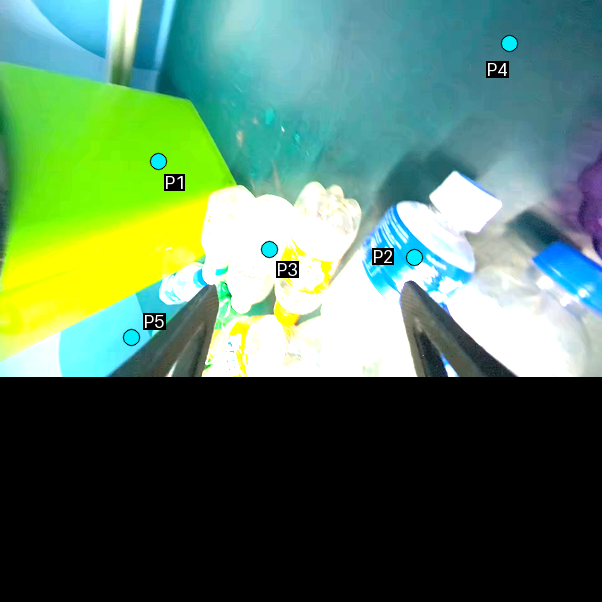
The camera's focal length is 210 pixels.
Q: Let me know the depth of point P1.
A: 0.267 meters.
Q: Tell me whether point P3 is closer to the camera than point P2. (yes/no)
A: No.
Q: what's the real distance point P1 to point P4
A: 0.349 meters.
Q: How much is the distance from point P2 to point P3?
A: 0.142 meters.
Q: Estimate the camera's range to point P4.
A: 0.138 meters.
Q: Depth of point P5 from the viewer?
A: 0.715 meters.
